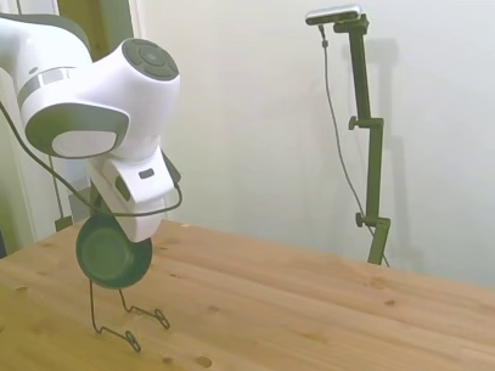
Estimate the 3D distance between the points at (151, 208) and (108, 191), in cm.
8.1
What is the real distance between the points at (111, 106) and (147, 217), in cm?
17.4
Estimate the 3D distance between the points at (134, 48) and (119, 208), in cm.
23.7
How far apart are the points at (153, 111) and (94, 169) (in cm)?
19.1
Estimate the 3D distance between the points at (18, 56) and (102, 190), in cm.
22.8
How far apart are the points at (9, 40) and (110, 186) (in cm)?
23.3
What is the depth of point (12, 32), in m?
0.539
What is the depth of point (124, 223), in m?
0.659
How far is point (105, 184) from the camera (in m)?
0.674
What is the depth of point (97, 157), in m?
0.610
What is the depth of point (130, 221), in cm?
64.3
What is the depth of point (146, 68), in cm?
50.9
